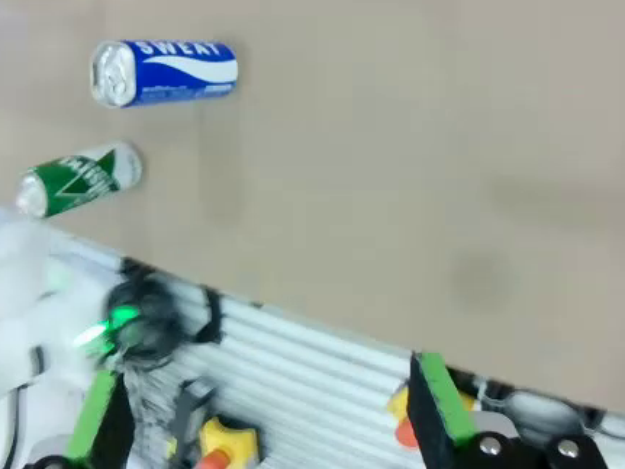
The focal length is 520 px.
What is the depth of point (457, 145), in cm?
38.4
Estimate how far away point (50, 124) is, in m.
0.620
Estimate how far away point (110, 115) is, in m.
0.559
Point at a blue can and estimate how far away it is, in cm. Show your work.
Pixel: (164, 71)
Opposite edges: (164, 39), (164, 102)
Apparent span = 102 - 39 = 63 px
Physical span: about 5.0 cm
Distance from the camera = focal length * physical span / apparent span = 520 * 5.0 / 63 = 41.3 cm
